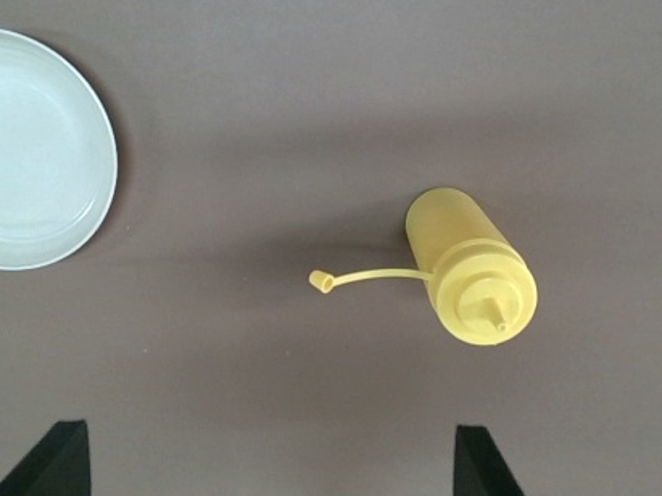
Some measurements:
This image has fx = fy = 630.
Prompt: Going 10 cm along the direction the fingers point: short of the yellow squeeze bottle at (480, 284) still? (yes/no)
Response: yes

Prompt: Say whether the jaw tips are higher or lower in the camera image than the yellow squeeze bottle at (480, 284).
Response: lower

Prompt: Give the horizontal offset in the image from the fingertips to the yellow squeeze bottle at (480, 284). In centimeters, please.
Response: right by 10.3 cm

